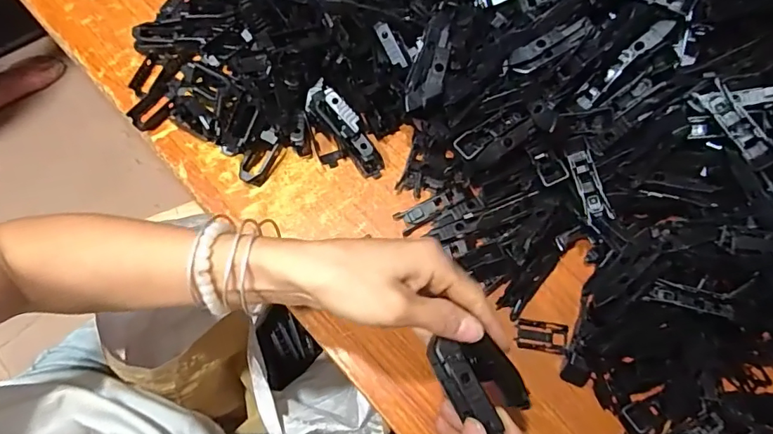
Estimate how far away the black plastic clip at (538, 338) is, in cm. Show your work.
Edge pixels: (516, 331), (567, 340)
Physical span ≈ 4.0 cm
Apparent span = sqrt((567 - 516)^2 + (340 - 331)^2) = 52 px
Focal length ≈ 480 px
Distance = focal length * physical span / apparent span = 480 * 4.0 / 52 = 36.9 cm
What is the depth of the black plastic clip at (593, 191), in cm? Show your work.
Edge pixels: (578, 151), (605, 232)
Physical span ≈ 6.4 cm
Apparent span = sqrt((605 - 578)^2 + (232 - 151)^2) = 85 px
Distance = focal length * physical span / apparent span = 480 * 6.4 / 85 = 36.1 cm
